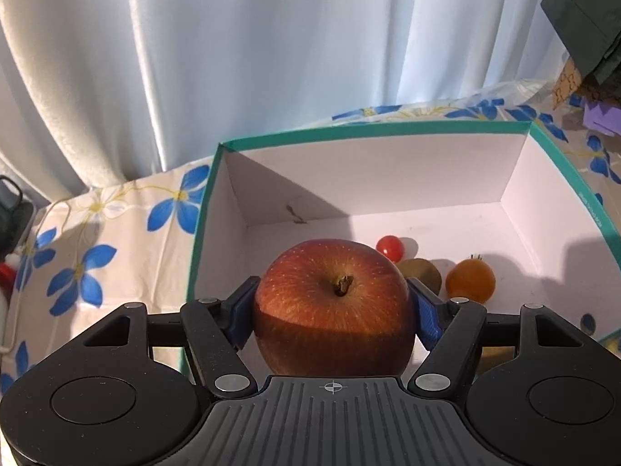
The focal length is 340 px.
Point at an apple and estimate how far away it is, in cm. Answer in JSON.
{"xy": [332, 313], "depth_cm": 10.1}
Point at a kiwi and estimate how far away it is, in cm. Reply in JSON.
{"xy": [415, 268], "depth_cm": 25.7}
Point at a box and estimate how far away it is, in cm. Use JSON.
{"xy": [493, 190], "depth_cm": 33.4}
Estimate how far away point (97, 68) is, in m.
0.284
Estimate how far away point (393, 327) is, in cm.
10.1
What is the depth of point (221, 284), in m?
0.231
